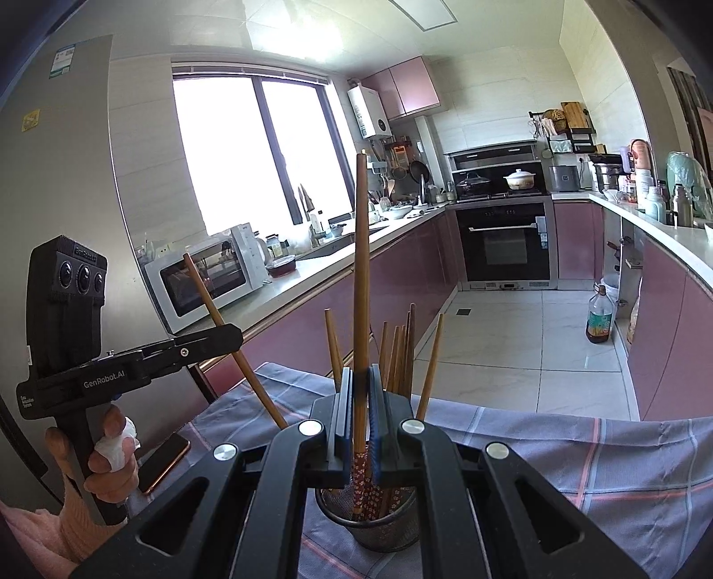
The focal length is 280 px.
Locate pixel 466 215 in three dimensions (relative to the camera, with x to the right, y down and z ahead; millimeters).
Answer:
(892, -765, 2046)

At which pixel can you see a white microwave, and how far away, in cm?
(210, 272), 82.5 cm

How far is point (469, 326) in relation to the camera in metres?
1.84

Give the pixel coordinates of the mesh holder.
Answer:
[370,530]

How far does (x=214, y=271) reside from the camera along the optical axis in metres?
0.83

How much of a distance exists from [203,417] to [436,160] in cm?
277.0

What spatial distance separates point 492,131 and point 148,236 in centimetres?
278.1

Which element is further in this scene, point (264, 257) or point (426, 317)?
point (426, 317)

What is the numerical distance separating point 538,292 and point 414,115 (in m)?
2.01

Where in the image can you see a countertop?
(285,290)

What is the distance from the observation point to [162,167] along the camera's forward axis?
0.91 metres

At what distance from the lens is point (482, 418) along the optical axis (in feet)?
1.01

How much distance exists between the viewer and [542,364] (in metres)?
1.25

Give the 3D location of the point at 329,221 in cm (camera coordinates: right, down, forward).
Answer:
(-23.2, -70.5, 212.8)

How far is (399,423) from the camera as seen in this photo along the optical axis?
82 mm

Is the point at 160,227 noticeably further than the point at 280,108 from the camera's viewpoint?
No

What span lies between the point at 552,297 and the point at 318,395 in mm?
2107

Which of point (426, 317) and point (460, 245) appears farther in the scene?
point (460, 245)

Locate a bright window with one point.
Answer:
[250, 147]

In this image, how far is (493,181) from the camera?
2.00 meters

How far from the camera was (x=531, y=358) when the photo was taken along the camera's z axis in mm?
1328
